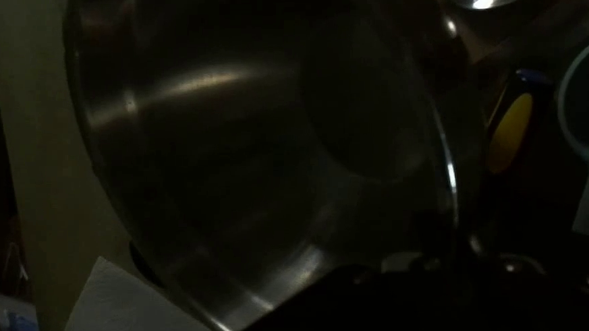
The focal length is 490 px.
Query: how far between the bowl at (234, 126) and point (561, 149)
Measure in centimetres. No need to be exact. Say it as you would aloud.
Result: Nineteen centimetres
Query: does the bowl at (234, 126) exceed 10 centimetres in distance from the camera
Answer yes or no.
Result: Yes
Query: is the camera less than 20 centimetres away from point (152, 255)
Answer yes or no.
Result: No
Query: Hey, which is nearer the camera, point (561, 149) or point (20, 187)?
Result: Point (561, 149)
